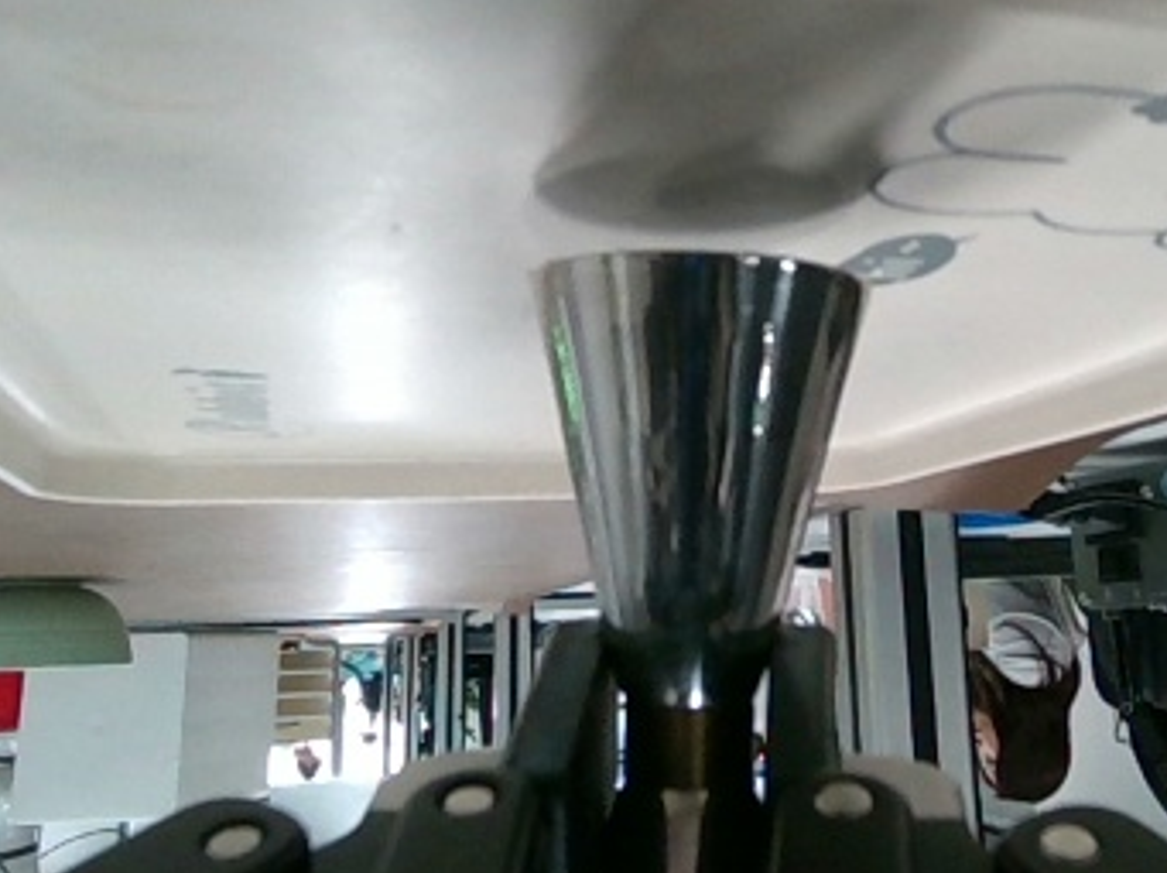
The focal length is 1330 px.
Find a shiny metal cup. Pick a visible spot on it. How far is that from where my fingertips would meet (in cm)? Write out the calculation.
Where the fingertips would meet: at (687, 752), depth: about 16.4 cm
Shiny metal cup: at (703, 364), depth: about 14.0 cm
Ahead = object depth - fingertip depth = 14.0 - 16.4 = -2.4 cm
Right of the fingertips: about 0.3 cm
Down from the fingertips: about -5.0 cm
Distance = sqrt(ahead^2 + right^2 + down^2) = sqrt((-2.4)^2 + 0.3^2 + (-5.0)^2) = 5.6 cm
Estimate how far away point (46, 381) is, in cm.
24.8
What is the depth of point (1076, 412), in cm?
28.4
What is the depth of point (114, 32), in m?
0.11
